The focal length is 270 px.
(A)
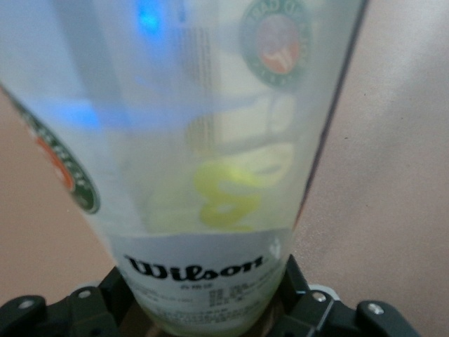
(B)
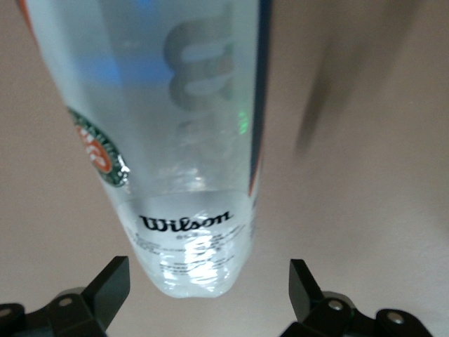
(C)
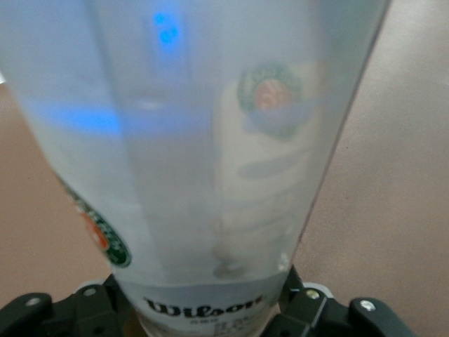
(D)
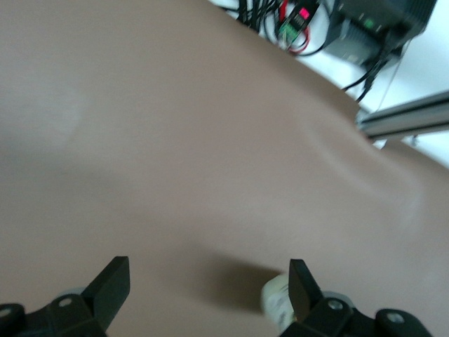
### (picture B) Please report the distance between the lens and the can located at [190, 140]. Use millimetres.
79 mm

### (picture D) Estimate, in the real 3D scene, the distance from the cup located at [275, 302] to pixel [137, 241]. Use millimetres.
217 mm

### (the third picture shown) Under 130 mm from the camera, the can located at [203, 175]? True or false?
True

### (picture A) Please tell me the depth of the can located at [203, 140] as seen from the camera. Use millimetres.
100 mm

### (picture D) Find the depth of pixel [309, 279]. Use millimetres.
125 mm

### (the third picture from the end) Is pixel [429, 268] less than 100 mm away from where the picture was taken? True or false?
False

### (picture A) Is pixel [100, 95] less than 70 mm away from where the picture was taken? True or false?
False

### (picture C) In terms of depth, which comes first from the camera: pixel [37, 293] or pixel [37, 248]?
Pixel [37, 293]

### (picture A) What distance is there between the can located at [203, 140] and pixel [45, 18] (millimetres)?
74 mm

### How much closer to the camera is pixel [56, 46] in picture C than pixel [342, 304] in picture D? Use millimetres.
34 mm

